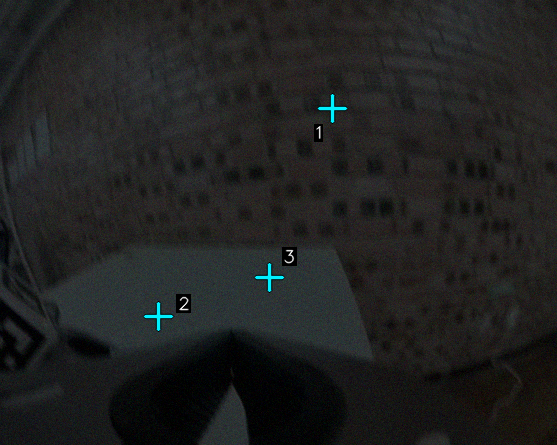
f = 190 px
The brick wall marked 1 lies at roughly 19.8 in from the camera.
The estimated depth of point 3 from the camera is 16.9 in.
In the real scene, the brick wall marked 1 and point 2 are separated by 25.9 in, point to point.
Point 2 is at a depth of 11.3 in.
